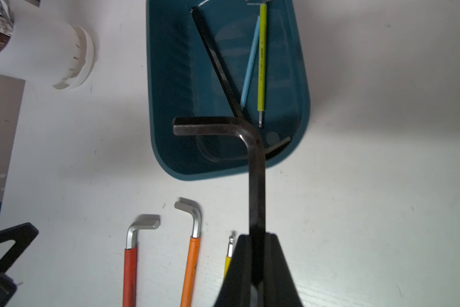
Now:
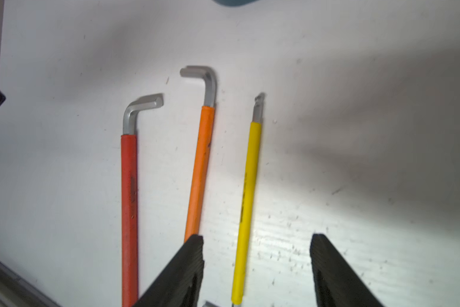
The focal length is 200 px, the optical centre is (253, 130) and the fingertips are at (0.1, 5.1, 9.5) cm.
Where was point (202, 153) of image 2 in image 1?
[190, 274]
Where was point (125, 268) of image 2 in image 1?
out of view
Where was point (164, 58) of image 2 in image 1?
[161, 180]
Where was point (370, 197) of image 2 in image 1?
out of view
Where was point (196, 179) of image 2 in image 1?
[184, 297]
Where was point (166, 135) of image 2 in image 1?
[161, 251]
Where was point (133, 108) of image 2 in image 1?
[134, 228]
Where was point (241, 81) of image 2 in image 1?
[220, 218]
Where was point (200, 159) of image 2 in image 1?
[188, 280]
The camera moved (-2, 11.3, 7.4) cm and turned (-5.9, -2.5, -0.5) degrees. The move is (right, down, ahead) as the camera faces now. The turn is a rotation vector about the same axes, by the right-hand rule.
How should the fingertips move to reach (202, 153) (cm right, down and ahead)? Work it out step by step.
Match in image 1: (190, 274)
Lens distortion: small, but non-square pixels can throw off triangulation
Estimated depth ≈ 17.7 cm
Right of the camera = (x - centre x) × depth / focal length = (202 - 253) × 17.7 / 200 = -4.5 cm
Down from the camera = (y - centre y) × depth / focal length = (153 - 130) × 17.7 / 200 = 2.0 cm
From the fingertips = (right, down, depth) - fingertips = (-4.5, 2.0, 17.7) - (0.1, 5.1, 9.5) = (-4.6, -3.1, 8.2) cm
Would closing now pinch that exact spot? no
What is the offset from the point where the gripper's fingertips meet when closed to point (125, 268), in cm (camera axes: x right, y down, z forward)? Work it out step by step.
Match in image 1: out of view, so can't triangulate
Estimated depth ≈ 20.5 cm
Right of the camera ≈ -13.2 cm
Down from the camera ≈ 13.2 cm
From the fingertips = (right, down, depth) - fingertips = (-13.2, 13.2, 20.5) - (0.1, 5.1, 9.5) = (-13.3, 8.1, 11.0) cm
Would closing now pinch that exact spot? no
